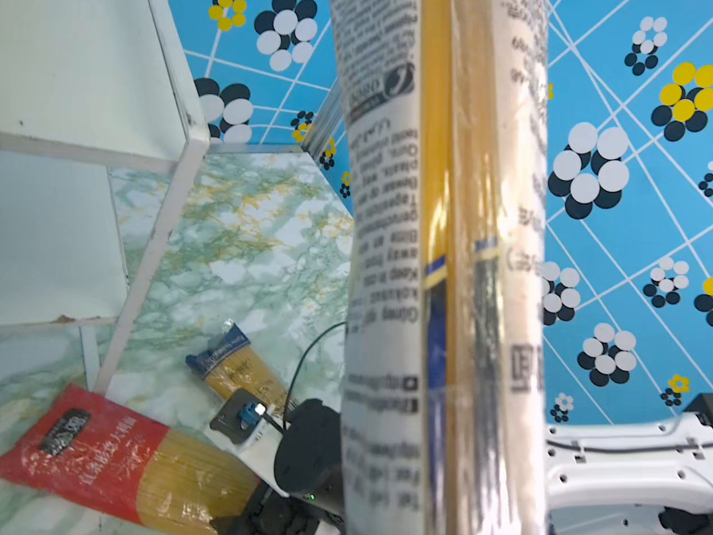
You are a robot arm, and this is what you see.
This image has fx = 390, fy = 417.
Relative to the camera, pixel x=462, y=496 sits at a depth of 5.2 centimetres.
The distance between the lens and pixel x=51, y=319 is 35.1 centimetres.
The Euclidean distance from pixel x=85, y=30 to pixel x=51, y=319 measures 19.5 centimetres.
